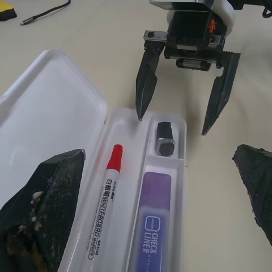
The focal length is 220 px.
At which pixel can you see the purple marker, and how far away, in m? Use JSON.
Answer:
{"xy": [152, 237], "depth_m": 0.169}

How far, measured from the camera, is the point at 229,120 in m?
0.271

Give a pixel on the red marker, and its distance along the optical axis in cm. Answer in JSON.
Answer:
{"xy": [102, 197], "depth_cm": 19.4}

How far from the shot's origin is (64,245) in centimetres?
7.6

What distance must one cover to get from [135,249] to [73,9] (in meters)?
0.520

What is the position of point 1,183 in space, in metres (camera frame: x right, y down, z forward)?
(-0.088, 0.031, 0.147)

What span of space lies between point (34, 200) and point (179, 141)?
202 mm

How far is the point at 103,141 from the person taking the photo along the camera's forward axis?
0.240m

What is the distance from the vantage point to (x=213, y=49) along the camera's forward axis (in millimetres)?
198

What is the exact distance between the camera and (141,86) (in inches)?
9.03

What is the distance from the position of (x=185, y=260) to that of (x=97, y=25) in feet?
1.435

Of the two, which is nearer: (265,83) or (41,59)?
(41,59)

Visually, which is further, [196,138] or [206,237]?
[196,138]

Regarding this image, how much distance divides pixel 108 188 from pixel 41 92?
0.100 m

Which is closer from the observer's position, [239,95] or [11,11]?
[239,95]

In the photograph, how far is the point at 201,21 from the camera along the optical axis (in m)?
0.192

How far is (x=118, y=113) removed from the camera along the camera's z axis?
0.272 metres

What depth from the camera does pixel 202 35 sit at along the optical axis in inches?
7.40

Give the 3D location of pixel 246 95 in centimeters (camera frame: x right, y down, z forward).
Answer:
(15.3, -5.6, 30.2)
